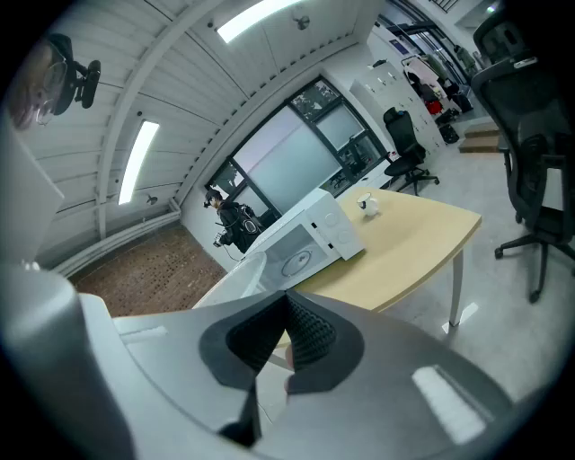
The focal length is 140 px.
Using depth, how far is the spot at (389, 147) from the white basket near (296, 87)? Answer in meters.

not in frame

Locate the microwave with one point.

(305, 238)

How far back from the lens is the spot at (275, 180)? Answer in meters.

2.62

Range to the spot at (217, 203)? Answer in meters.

1.53

